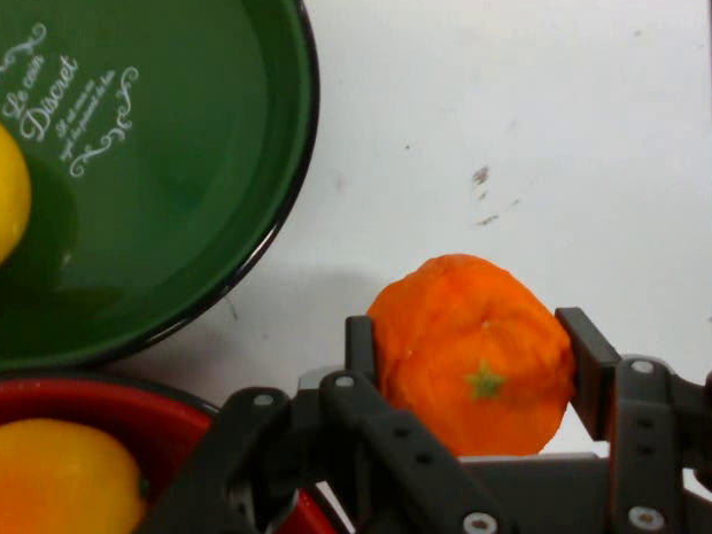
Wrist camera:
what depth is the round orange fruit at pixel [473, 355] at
0.169 m.
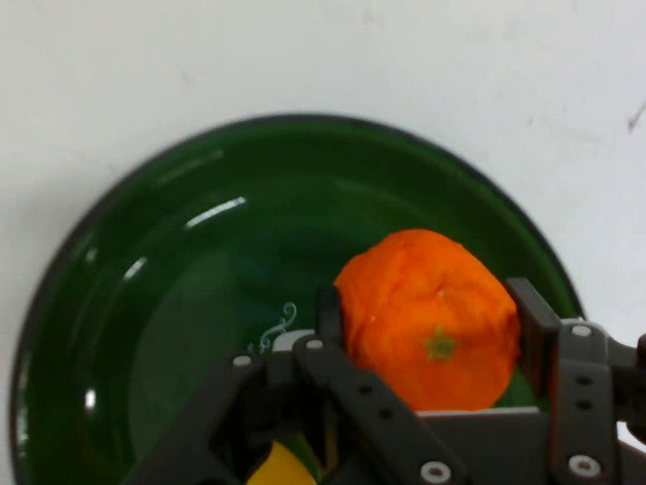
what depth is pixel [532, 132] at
0.285 m.
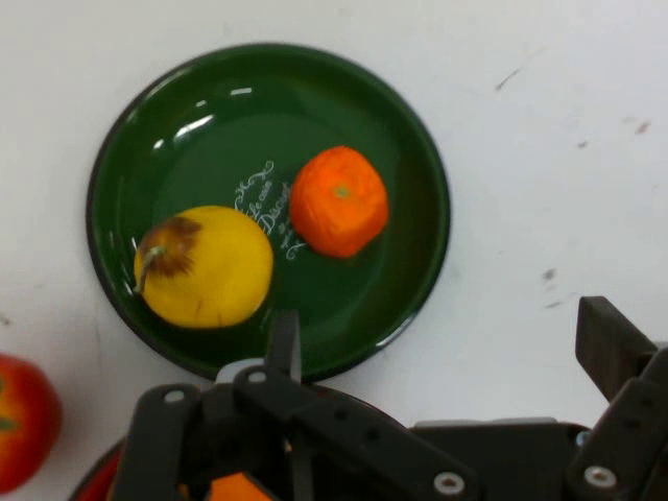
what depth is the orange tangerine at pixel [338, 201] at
0.372 m.
